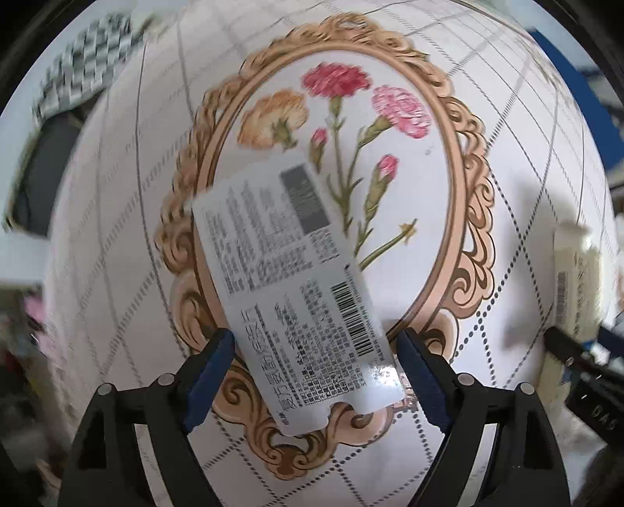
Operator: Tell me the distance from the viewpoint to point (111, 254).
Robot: approx. 18.7 cm
